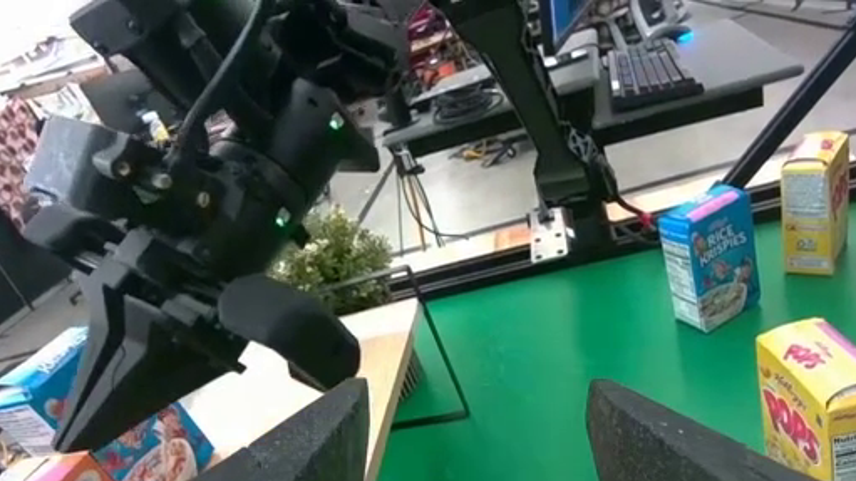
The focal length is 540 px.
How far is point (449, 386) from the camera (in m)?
0.61
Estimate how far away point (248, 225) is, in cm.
25.2
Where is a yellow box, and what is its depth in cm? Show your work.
Position in the image: (814, 181)
Edges: (814, 133), (814, 274)
Apparent size = 274 − 133 = 141 px
True size ≈ 13.9 cm
Depth = focal length × true size ÷ apparent size = 540 × 13.9 ÷ 141 = 53.2 cm
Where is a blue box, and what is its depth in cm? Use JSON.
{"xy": [159, 455], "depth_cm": 35.1}
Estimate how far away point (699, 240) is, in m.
0.49
